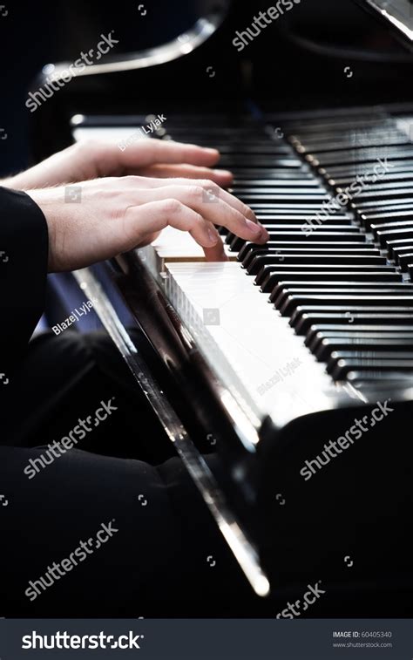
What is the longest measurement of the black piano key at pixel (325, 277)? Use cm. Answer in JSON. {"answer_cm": 9.0}
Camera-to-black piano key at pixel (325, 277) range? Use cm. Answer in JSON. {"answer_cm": 100.3}
